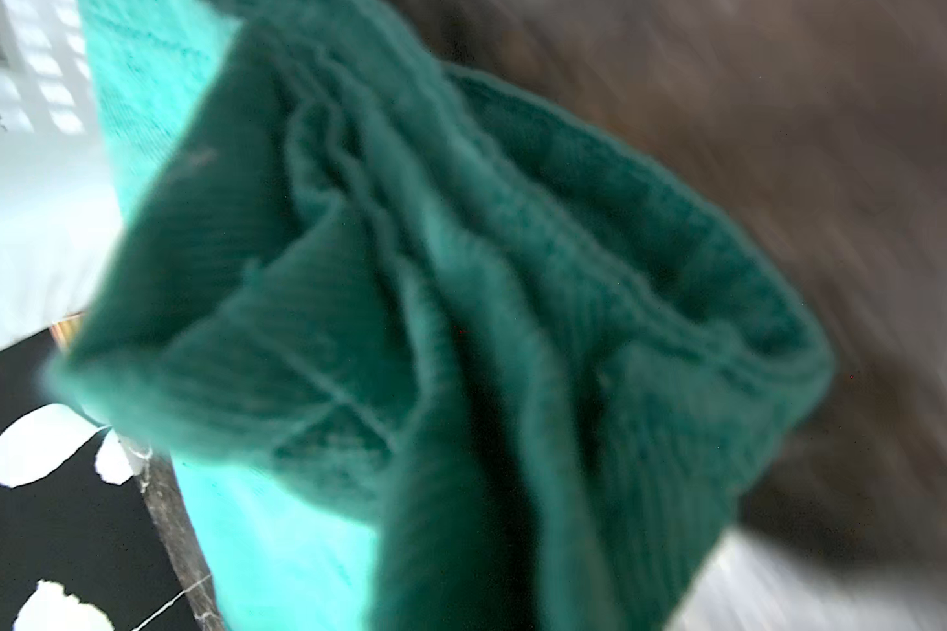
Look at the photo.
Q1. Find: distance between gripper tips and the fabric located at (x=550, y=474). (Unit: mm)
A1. 40 millimetres

